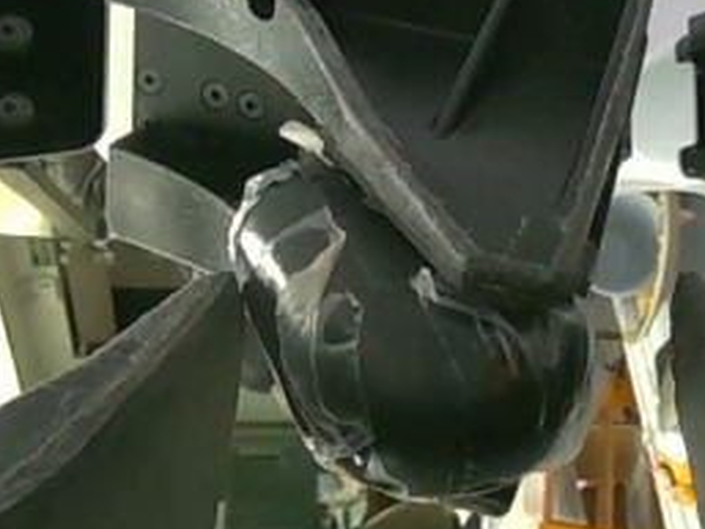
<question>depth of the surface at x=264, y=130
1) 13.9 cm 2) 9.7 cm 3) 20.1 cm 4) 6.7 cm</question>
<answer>3) 20.1 cm</answer>
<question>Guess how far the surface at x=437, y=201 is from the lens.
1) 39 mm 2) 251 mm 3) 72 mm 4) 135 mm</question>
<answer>4) 135 mm</answer>
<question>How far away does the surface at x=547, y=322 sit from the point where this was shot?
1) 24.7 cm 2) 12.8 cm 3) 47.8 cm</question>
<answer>2) 12.8 cm</answer>
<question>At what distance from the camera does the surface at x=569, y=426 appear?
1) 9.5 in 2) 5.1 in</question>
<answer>2) 5.1 in</answer>
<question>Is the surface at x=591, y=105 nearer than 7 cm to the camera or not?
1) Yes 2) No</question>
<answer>2) No</answer>
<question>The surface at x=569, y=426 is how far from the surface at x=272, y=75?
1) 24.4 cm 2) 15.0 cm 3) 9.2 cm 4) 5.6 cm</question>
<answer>3) 9.2 cm</answer>
